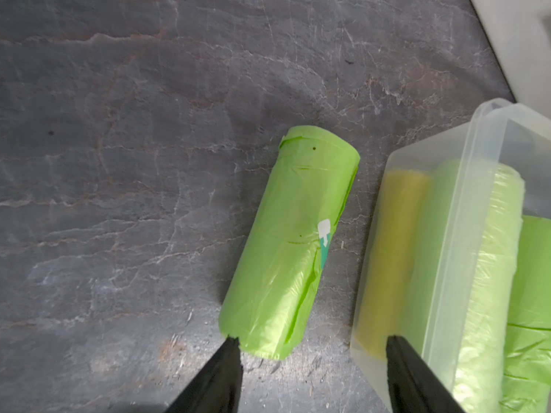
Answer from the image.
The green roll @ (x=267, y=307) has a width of 0.05 m.
